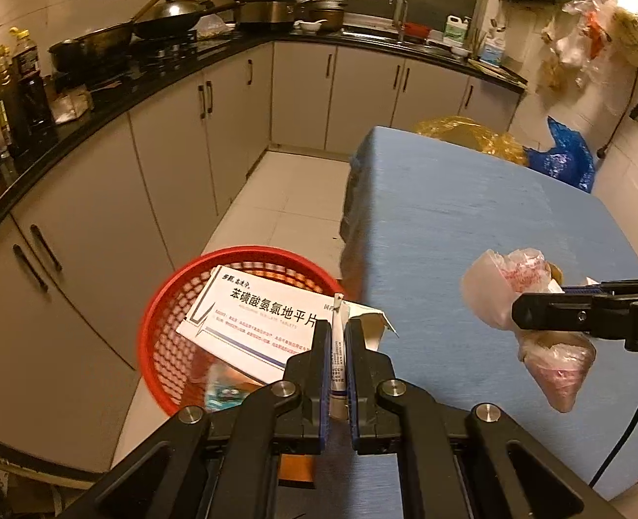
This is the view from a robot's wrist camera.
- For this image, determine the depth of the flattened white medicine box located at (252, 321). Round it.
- Roughly 15 cm.
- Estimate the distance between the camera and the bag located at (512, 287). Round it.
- Around 13 cm.
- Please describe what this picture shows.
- In a kitchen with pale cabinets and dark countertops, a black gripper holds a white medicine box over a red basket beside a blue-covered table, while another gripper on the right is near a knotted plastic bag.
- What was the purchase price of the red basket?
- The photo does not reveal what the basket cost.
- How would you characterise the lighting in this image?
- Fairly bright and even.
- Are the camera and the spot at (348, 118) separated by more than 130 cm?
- yes
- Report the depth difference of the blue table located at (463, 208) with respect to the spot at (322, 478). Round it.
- Around 18 cm, I think.
